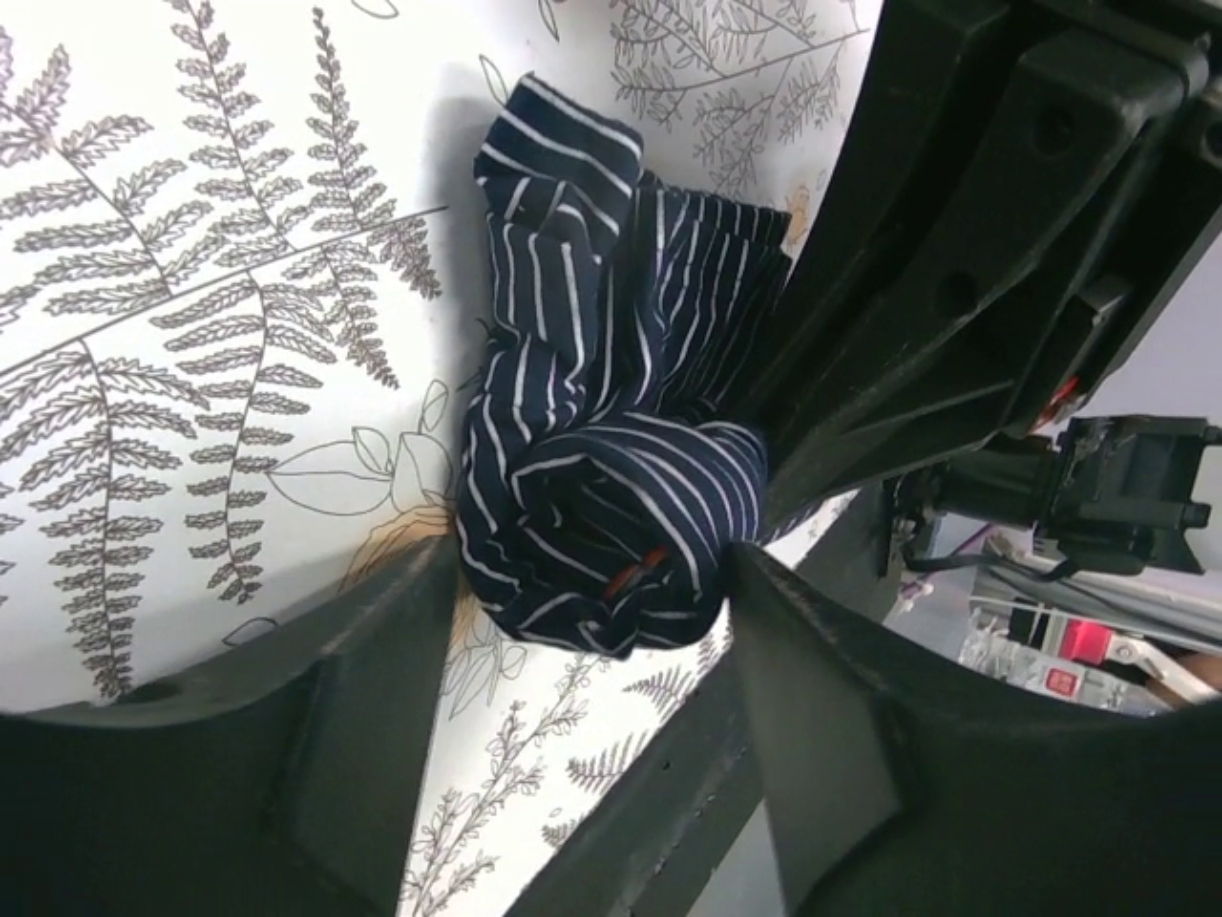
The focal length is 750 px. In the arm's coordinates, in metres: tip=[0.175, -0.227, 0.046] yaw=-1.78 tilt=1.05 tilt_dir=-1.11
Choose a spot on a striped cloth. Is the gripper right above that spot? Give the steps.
Striped cloth: pixel (608, 491)
Going straight down, the gripper lands at: (589, 555)
Gap right in the picture: about 0.004 m
Gap up in the picture: about 0.013 m
Picture right, in the arm's axes = (cos(yaw), sin(yaw)) = (cos(-1.78), sin(-1.78)) = (-0.208, -0.978)
Picture up, in the arm's axes = (-sin(yaw), cos(yaw)) = (0.978, -0.208)
Move = gap right * picture right + gap up * picture up = 0.004 * (-0.208, -0.978) + 0.013 * (0.978, -0.208) = (0.012, -0.007) m
New position = tip + move = (0.175, -0.227) + (0.012, -0.007) = (0.187, -0.234) m
Distance to move = sqrt(0.012^2 + (-0.007)^2) = 0.014 m
Lined up (within 0.02 m)? 0.014 < 0.02, so yes
